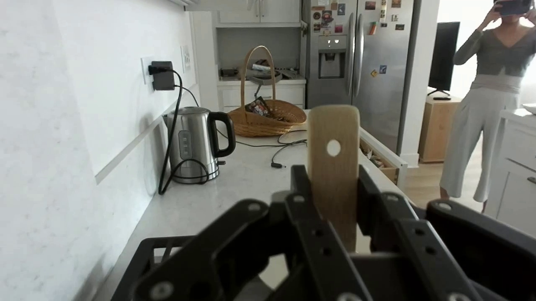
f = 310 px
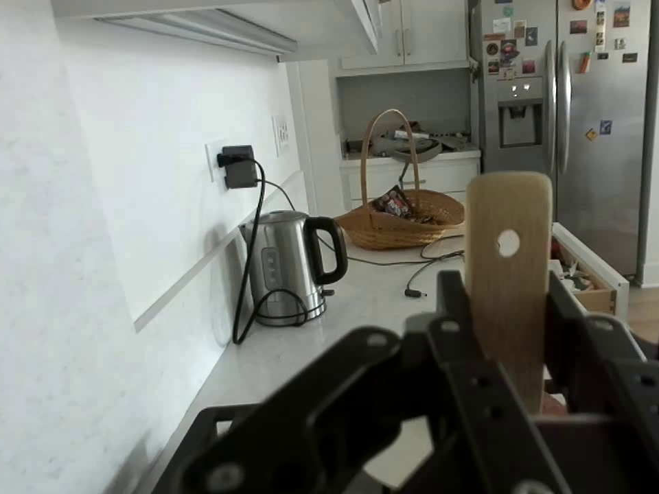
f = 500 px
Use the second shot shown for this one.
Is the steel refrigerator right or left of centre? Right
